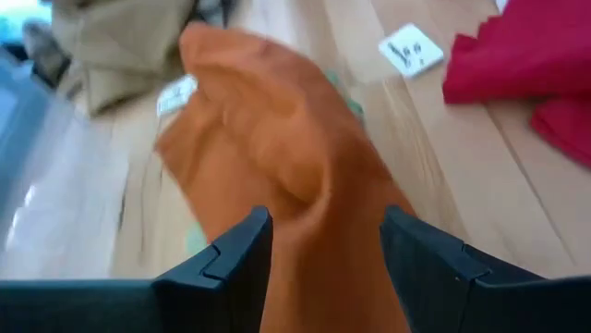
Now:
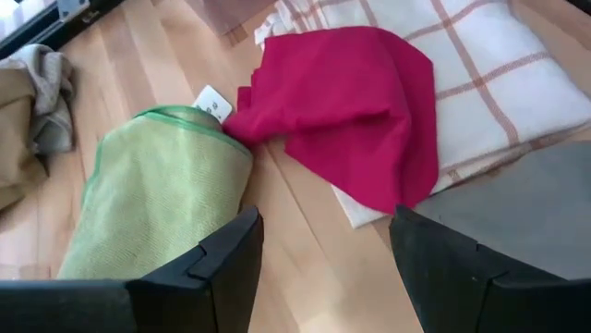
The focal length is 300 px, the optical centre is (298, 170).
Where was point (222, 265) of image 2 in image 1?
on the gripper
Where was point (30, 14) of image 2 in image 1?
out of view
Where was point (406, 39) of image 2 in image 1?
out of view
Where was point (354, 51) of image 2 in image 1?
out of view
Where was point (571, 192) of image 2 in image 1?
out of view
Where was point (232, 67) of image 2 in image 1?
[443, 12]
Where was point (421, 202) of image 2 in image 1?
out of view
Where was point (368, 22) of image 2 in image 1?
out of view
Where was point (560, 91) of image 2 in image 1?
out of view
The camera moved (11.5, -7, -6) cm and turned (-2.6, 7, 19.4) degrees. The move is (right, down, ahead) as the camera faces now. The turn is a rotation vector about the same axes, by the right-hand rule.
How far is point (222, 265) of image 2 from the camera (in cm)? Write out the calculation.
In image 1: it moves with the camera, so can't triangulate
Depth ≈ 6.5 cm
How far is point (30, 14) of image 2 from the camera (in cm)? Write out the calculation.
In image 1: out of view, so can't triangulate
Depth ≈ 48.7 cm
